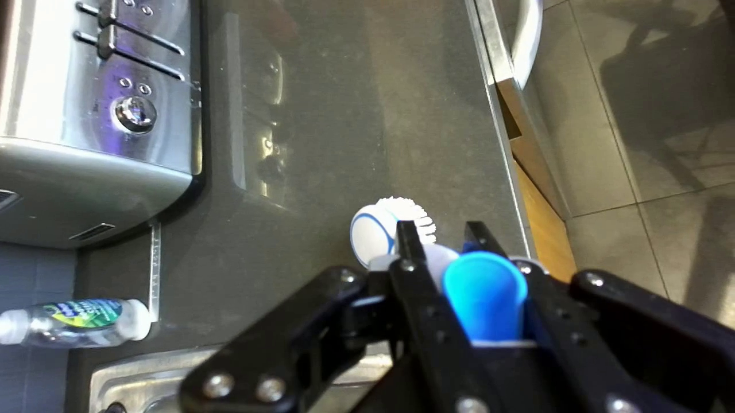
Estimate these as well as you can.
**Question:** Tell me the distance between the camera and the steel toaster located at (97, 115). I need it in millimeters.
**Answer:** ~384 mm

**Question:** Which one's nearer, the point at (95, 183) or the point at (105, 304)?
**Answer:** The point at (95, 183)

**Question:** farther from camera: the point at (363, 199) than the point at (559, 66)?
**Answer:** No

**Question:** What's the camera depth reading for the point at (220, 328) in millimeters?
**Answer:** ~434 mm

